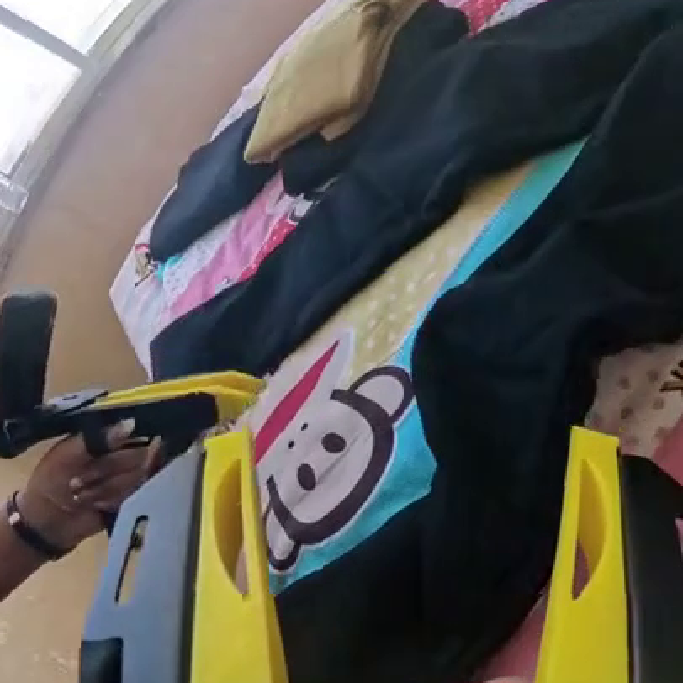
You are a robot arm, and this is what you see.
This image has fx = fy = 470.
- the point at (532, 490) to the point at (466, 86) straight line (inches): 14.8
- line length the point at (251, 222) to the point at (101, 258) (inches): 40.3
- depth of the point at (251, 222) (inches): 27.9
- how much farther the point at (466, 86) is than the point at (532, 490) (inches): 6.8
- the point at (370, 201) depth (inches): 19.2
